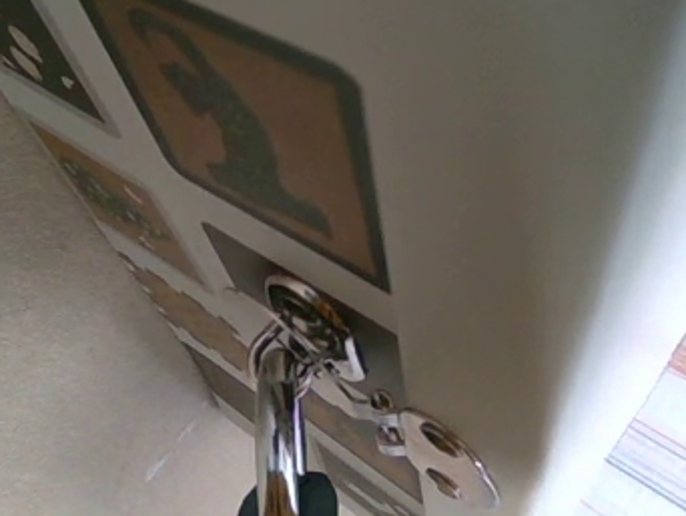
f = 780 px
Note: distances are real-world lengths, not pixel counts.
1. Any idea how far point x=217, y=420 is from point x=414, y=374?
13.2 cm
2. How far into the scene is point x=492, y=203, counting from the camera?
5.7 cm
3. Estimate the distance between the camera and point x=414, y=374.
8.6 cm
